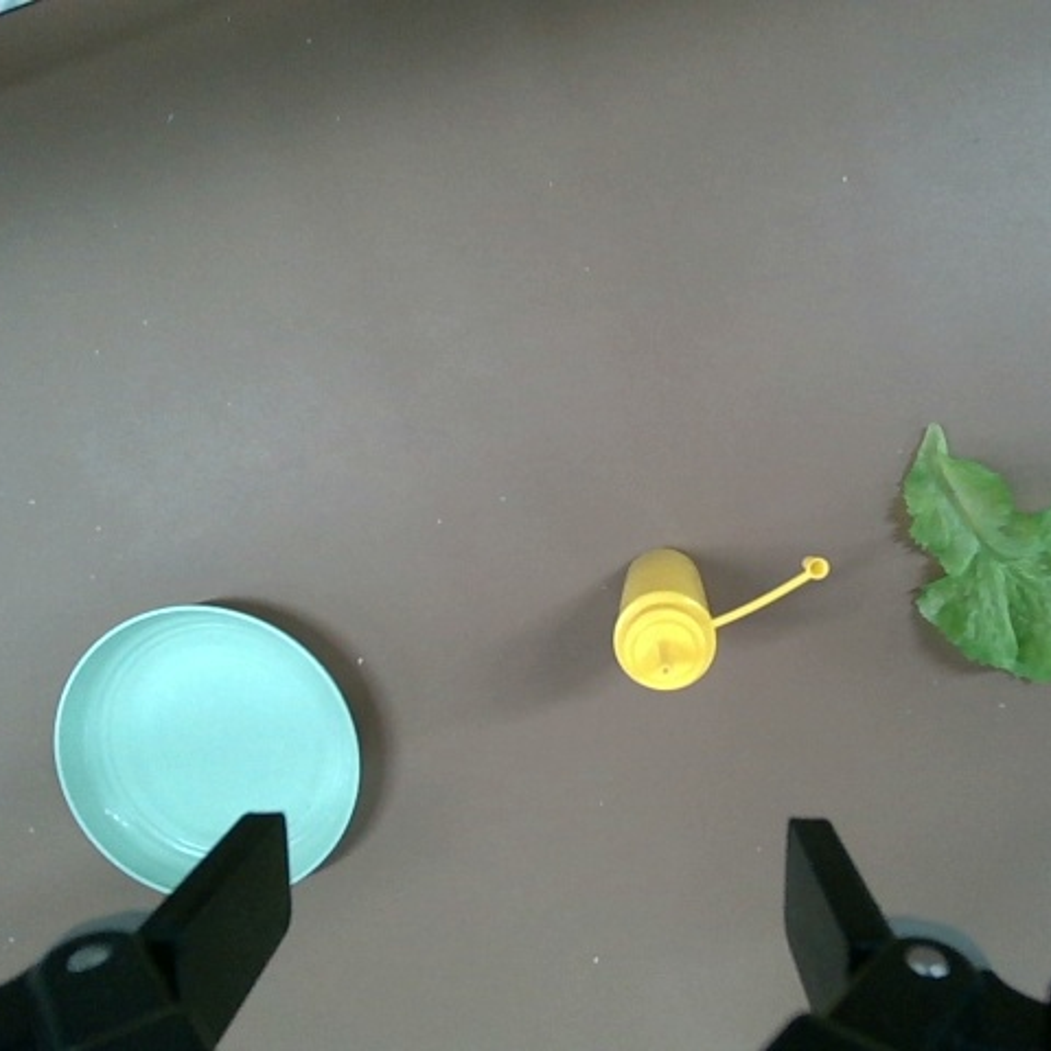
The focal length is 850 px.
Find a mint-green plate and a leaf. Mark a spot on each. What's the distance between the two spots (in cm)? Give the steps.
Mint-green plate: pixel (198, 721), depth ≈ 55.0 cm
Leaf: pixel (1030, 590), depth ≈ 51.0 cm
Difference in the image plane ≈ 53.0 cm
Depth difference = 55.0 − 51.0 = 4.0 cm
Total distance = √(difference in the image plane² + depth difference²) = √(53.0² + 4.0²) = 53.2 cm
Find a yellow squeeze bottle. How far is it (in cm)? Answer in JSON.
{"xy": [666, 629], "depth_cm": 38.1}
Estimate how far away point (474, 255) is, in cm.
51.0
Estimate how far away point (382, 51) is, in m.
0.498
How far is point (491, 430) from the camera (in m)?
0.524
